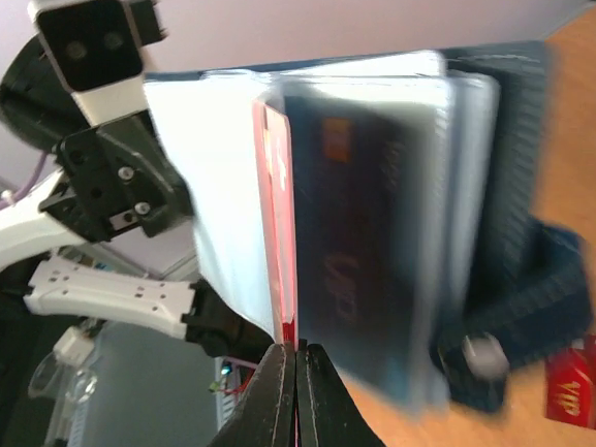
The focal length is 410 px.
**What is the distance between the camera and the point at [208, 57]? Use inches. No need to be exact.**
25 in.

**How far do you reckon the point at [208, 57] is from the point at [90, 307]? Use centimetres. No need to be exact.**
41 cm.

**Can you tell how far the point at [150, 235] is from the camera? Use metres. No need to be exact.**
0.22 m.

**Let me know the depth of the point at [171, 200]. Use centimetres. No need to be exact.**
18 cm.

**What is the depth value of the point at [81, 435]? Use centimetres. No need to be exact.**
76 cm.

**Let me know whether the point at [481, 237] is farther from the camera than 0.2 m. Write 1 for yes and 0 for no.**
0

